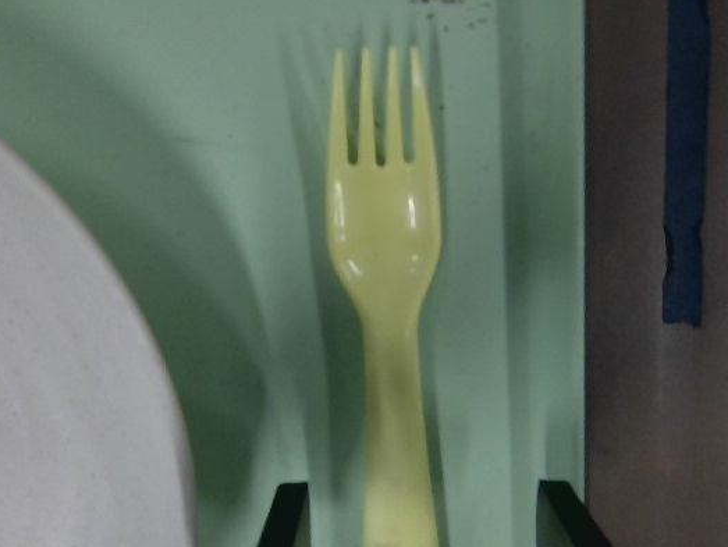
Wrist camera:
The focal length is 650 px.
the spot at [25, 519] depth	15.8 cm
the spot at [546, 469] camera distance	16.6 cm
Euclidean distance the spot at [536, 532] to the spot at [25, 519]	12.5 cm
